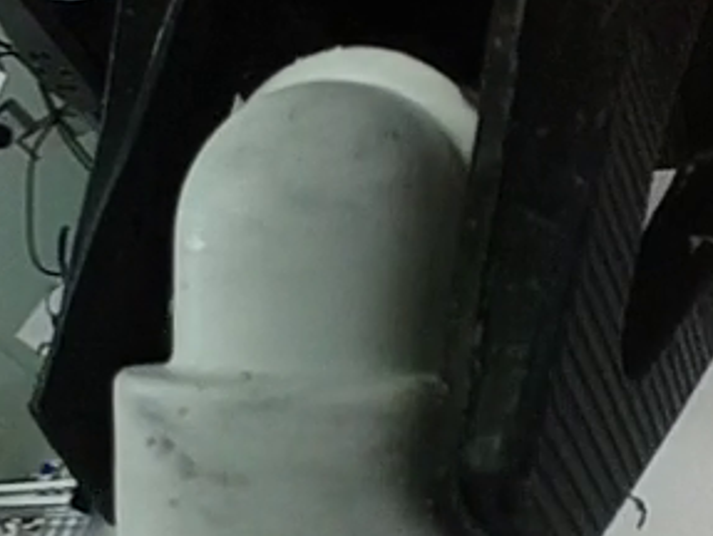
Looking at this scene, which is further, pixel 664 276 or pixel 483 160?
pixel 664 276

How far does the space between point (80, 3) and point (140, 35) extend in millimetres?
320

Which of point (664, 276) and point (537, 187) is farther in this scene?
point (664, 276)

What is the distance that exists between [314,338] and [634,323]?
1.28 inches

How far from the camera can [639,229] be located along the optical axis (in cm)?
6.5

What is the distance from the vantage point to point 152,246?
0.082 metres

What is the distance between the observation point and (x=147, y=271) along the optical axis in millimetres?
82

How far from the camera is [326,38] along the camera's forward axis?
0.108 m

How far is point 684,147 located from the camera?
9.6cm

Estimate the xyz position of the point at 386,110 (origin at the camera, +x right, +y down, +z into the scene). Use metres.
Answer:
(0.002, -0.013, 0.067)

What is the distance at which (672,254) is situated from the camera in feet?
0.280

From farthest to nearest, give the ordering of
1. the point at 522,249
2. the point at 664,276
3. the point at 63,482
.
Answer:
the point at 63,482
the point at 664,276
the point at 522,249

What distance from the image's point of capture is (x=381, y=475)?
0.061 meters

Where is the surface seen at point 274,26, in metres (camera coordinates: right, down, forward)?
(-0.010, -0.029, 0.099)

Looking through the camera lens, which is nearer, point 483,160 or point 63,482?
point 483,160

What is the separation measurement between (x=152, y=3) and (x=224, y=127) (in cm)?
3.2

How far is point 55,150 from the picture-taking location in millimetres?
809

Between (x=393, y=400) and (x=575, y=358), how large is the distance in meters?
0.013

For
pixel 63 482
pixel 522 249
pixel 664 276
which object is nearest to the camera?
pixel 522 249

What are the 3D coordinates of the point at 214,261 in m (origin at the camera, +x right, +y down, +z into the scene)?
(-0.011, -0.001, 0.067)

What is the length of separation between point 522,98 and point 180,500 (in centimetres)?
4.0

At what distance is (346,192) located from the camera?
0.211ft
